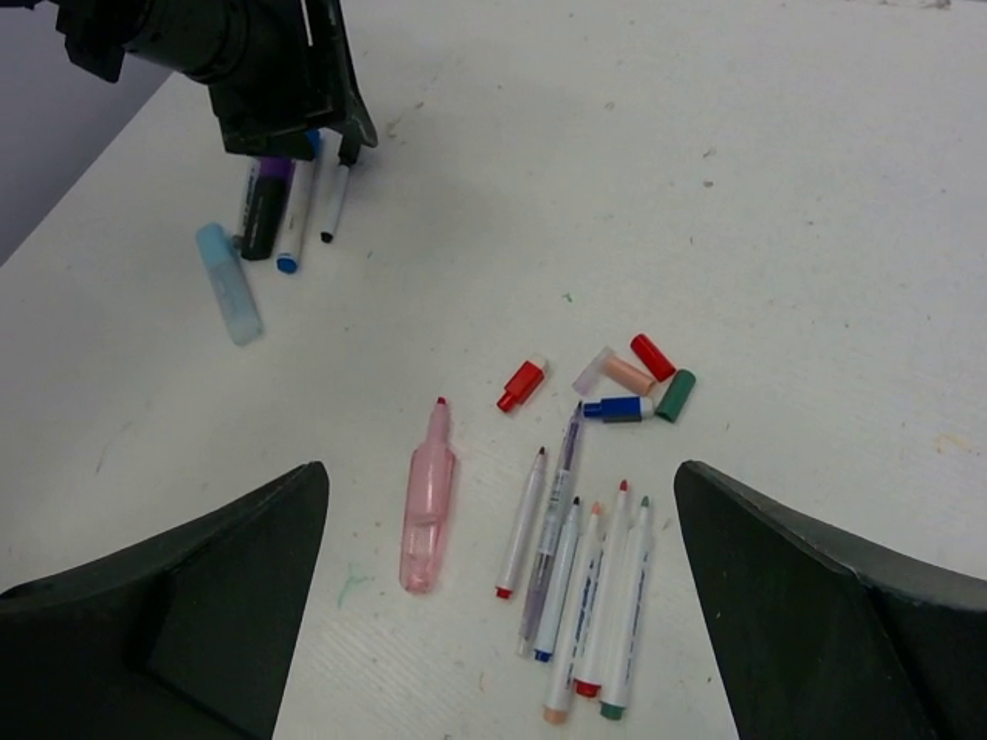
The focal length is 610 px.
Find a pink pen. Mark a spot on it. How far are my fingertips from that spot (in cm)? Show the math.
Where the fingertips would meet: pixel (500, 452), depth ≈ 14.9 cm
Pink pen: pixel (434, 461), depth ≈ 36.1 cm
Forward = object depth - fingertip depth = 36.1 - 14.9 = 21.2 cm
Right of the fingertips ≈ -4.1 cm
Down from the fingertips ≈ 3.1 cm
Straight-line distance = sqrt(forward^2 + right^2 + down^2) = sqrt(21.2^2 + (-4.1)^2 + 3.1^2) = 21.8 cm
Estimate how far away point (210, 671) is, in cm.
9.1
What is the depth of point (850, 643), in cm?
7.5
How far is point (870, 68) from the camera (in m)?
0.42
